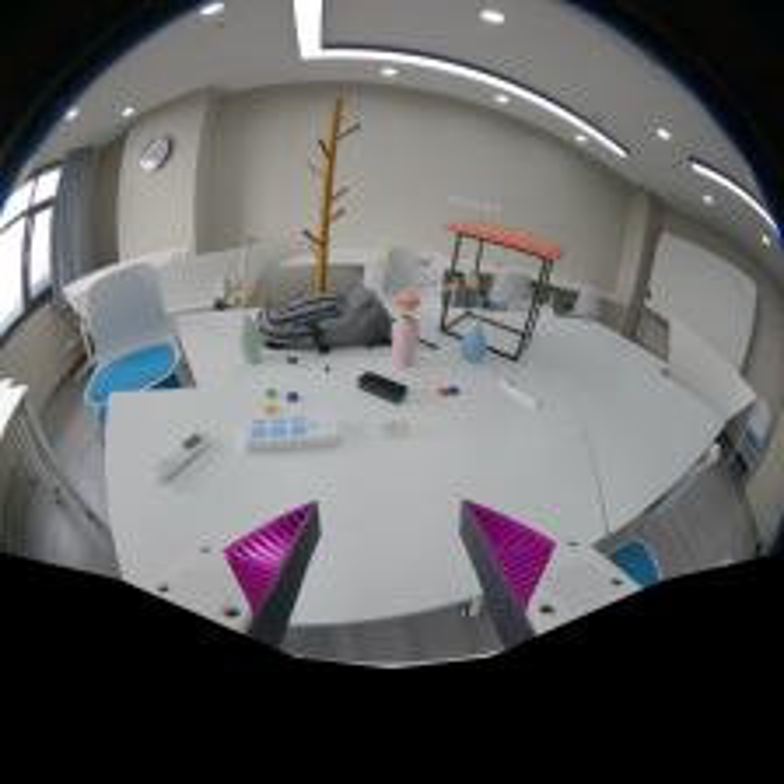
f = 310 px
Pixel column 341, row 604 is 0.0 cm above the table.
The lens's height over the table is 48.6 cm.
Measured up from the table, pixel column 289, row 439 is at 2.9 cm.
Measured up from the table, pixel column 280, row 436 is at 3.0 cm.
